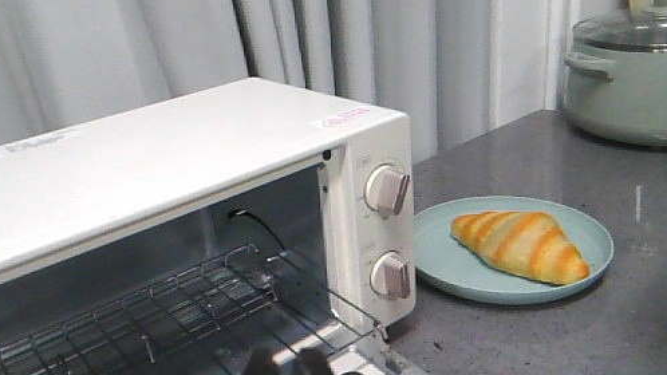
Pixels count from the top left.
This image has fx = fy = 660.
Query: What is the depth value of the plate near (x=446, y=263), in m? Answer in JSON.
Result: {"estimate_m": 0.670}
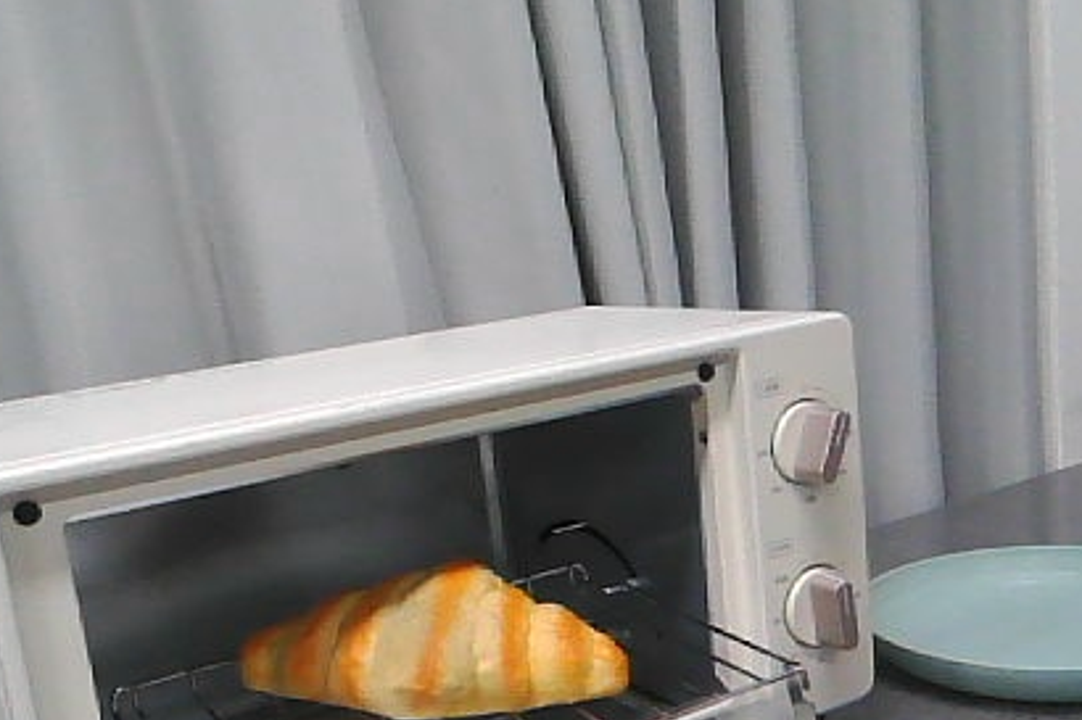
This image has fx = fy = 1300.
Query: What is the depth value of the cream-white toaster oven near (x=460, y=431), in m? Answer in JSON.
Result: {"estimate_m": 0.476}
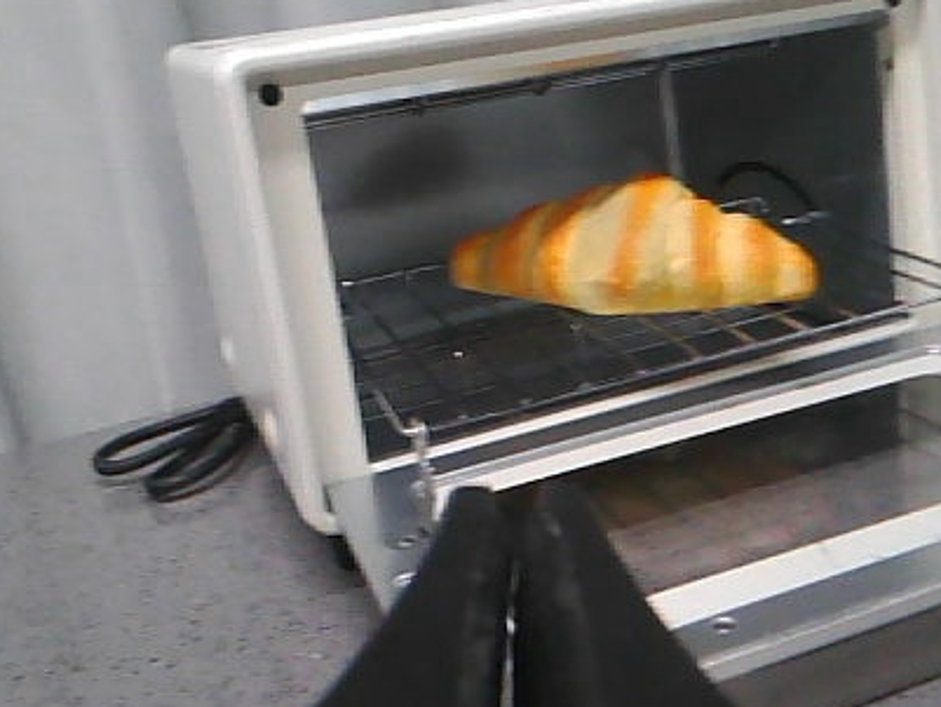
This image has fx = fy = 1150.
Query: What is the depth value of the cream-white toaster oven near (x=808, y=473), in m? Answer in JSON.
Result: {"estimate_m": 0.485}
